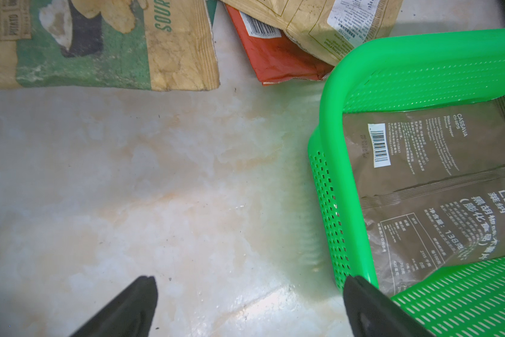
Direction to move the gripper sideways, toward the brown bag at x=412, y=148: right.
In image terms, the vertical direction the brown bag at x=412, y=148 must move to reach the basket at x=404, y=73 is up.
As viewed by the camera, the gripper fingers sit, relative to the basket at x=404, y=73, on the left.
